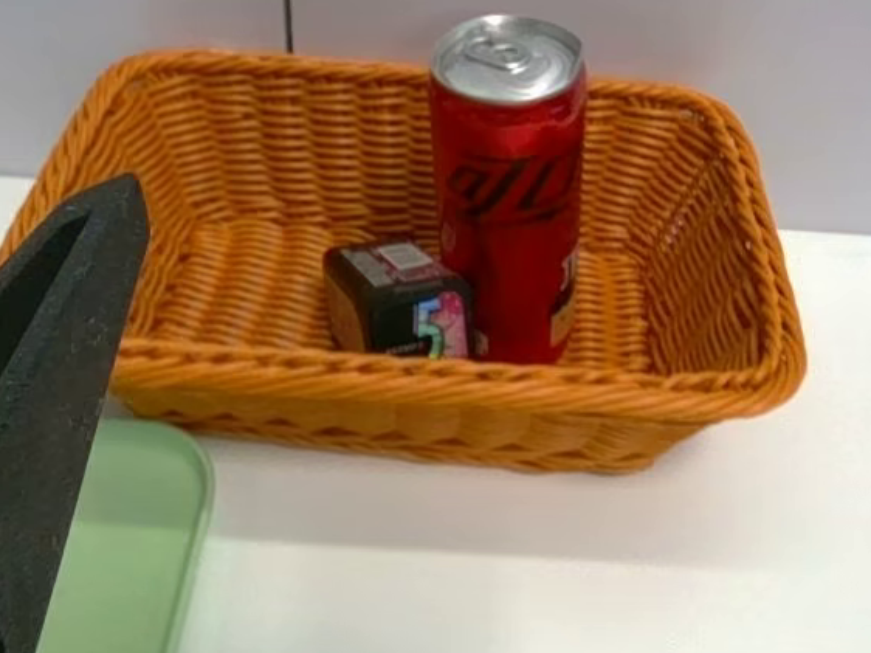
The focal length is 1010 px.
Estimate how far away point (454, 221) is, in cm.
38.0
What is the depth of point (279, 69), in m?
0.472
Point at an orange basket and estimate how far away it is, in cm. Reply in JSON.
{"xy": [276, 143], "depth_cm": 48.9}
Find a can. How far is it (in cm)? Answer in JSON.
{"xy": [510, 81], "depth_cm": 34.3}
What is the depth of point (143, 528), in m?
0.383
